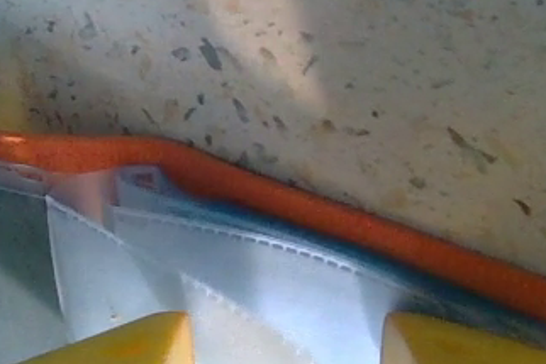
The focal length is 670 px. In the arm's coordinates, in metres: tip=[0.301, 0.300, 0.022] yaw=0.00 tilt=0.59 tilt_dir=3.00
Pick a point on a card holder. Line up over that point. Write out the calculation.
Card holder: pixel (292, 193)
Spot straight below the gripper: (308, 324)
Error right in the picture ≈ -0.007 m
Error up in the picture ≈ 0.018 m
Picture right, in the arm's axes = (cos(yaw), sin(yaw)) = (cos(0.00), sin(0.00)) = (1.000, 0.000)
Picture up, in the arm's axes = (-sin(yaw), cos(yaw)) = (0.000, 1.000)
Move = error right · picture right + error up · picture up = -0.007 · (1.000, 0.000) + 0.018 · (0.000, 1.000) = (-0.007, 0.018) m
Goal = tip + move = (0.301, 0.300) + (-0.007, 0.018) = (0.294, 0.318) m
Distance to move = √((-0.007)² + 0.018²) = 0.019 m
Lined up before moving (within 0.02 m)? 0.019 < 0.02, so yes
